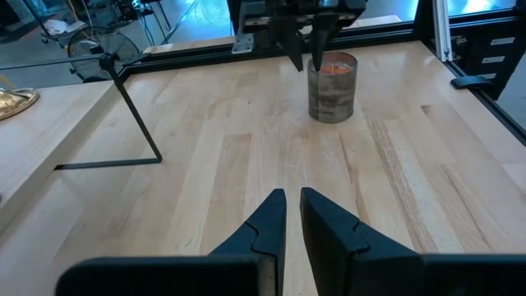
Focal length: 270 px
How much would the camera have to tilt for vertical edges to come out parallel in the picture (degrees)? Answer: 42
